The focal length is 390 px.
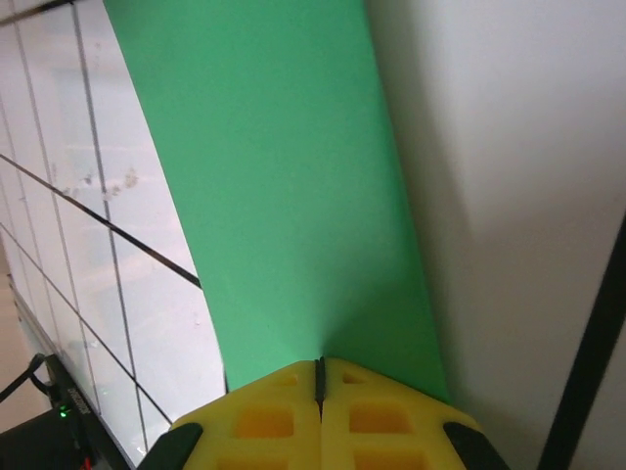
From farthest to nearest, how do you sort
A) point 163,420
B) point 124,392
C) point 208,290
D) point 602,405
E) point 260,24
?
point 124,392, point 163,420, point 208,290, point 260,24, point 602,405

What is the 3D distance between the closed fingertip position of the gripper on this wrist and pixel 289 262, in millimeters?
30

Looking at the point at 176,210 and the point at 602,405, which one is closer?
the point at 602,405

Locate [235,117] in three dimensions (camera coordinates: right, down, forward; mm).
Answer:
(-20, -31, 99)

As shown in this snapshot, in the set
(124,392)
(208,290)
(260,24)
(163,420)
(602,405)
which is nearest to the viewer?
(602,405)

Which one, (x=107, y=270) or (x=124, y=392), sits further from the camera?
(x=124, y=392)

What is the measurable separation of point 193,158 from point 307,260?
0.173 ft

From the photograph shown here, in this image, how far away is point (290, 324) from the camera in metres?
0.103

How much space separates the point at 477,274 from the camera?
68 mm

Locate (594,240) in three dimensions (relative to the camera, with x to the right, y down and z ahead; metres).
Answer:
(0.040, 0.000, 0.055)

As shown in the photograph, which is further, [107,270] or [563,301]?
[107,270]

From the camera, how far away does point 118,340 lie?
0.235 m

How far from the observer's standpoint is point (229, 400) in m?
0.071

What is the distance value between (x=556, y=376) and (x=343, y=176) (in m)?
0.051

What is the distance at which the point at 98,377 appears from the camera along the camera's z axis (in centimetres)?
30.4

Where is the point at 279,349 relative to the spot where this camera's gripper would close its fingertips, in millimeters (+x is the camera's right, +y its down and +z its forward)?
(-11, -3, 16)

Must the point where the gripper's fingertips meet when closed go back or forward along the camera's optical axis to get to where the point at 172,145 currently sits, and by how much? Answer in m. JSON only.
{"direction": "forward", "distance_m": 0.032}

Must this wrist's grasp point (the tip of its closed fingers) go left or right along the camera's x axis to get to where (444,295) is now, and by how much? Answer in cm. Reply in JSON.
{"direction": "right", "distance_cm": 2.3}

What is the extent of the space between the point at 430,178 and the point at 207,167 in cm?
6.8

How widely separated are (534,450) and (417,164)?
0.056 meters

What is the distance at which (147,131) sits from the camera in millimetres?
142

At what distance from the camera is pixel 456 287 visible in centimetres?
7.2

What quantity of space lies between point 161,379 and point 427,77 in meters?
0.192

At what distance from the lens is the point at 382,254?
3.04 inches

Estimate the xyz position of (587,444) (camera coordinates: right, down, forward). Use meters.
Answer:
(0.045, 0.033, 0.062)

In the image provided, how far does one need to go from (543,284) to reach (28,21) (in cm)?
26.8

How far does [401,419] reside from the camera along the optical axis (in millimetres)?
69
